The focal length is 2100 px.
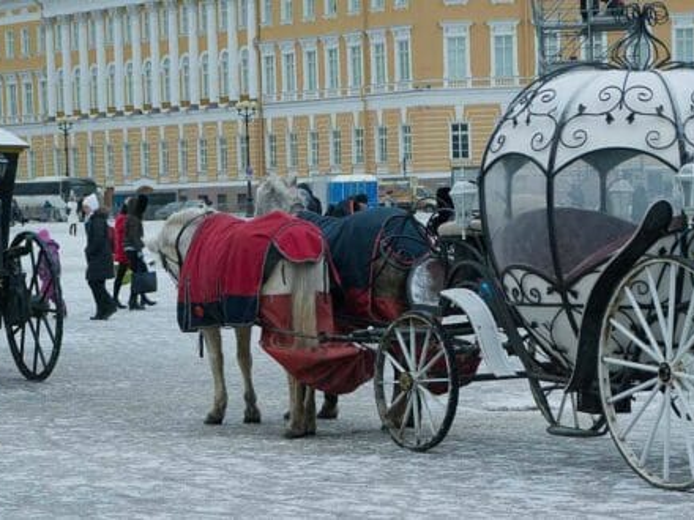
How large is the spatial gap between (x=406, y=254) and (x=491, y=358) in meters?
1.44

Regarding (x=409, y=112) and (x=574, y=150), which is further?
(x=409, y=112)

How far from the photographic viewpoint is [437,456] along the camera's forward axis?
9470 millimetres

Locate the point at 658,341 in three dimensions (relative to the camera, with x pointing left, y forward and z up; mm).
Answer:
(-1220, 8185, -318)

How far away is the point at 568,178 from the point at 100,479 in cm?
239

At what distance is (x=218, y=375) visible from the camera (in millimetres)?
11034

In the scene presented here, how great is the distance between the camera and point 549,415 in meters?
9.16

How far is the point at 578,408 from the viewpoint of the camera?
340 inches

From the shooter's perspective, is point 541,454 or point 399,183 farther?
point 399,183

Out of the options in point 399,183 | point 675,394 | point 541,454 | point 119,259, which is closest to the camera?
point 675,394

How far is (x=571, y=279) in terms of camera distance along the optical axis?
28.9 ft

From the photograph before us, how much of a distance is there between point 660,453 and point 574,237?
42.6 inches

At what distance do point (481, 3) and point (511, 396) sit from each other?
61067 millimetres

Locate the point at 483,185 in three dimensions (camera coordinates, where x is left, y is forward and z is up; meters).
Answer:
(-0.62, 9.53, 0.34)

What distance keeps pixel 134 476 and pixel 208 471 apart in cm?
32

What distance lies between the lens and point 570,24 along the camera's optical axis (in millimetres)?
47426

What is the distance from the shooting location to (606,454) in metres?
9.33

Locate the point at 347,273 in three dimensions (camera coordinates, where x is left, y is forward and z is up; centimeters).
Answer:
(0, 1056, -7)

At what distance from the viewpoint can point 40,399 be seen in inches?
502

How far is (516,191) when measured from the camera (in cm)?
927

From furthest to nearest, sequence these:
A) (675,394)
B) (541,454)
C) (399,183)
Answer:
(399,183) > (541,454) > (675,394)

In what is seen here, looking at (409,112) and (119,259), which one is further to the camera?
(409,112)

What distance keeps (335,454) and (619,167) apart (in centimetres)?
196
